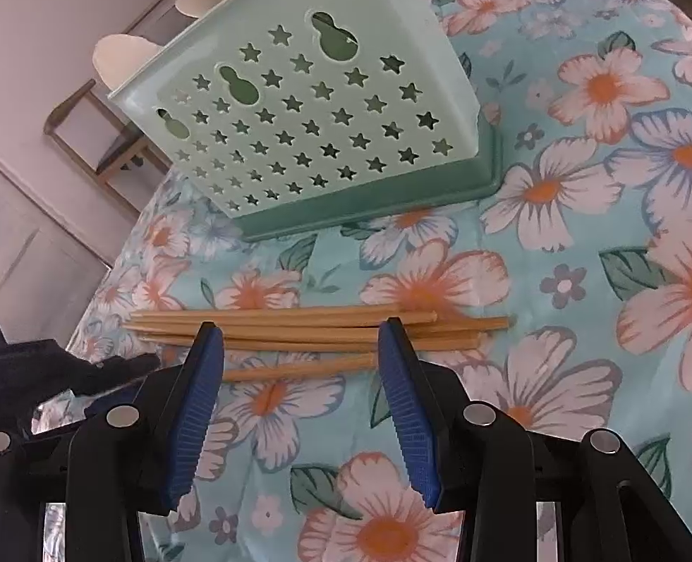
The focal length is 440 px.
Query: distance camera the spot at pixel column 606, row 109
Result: 16.9 centimetres
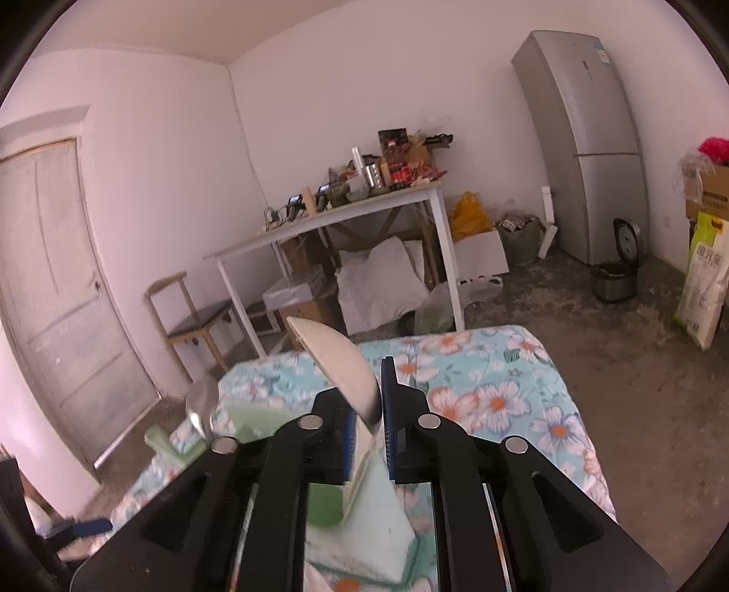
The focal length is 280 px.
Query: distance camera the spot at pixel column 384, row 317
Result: 159.5 centimetres
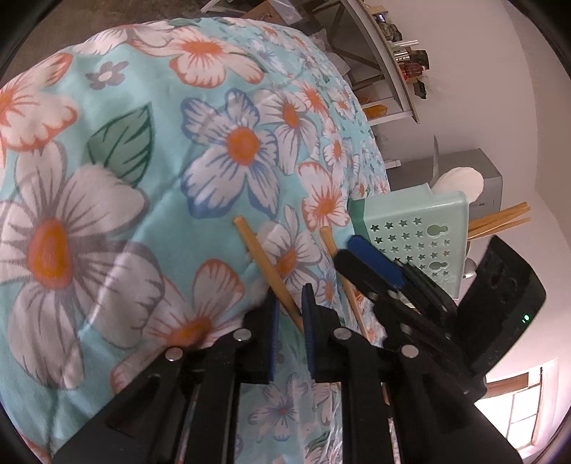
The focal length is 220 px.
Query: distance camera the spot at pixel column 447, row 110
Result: 145.7 centimetres
